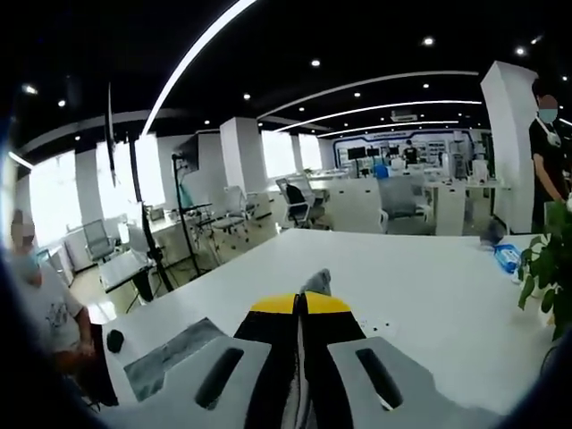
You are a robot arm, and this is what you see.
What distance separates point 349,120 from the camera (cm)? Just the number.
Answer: 501.0
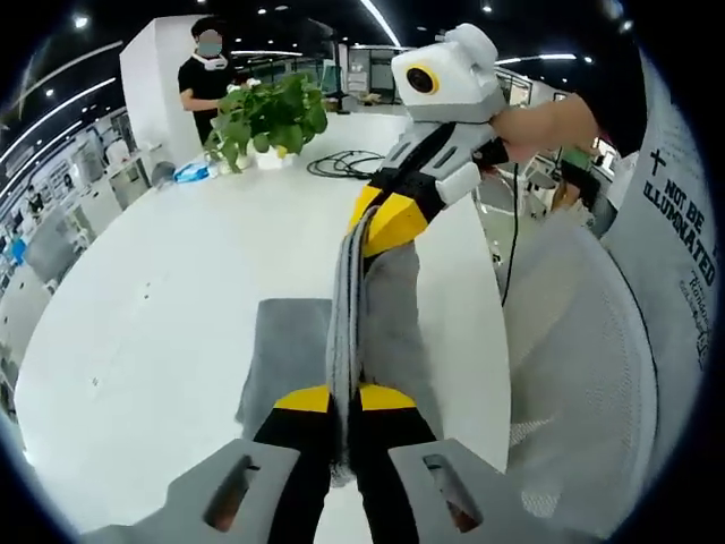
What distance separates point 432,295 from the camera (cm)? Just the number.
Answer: 33.3
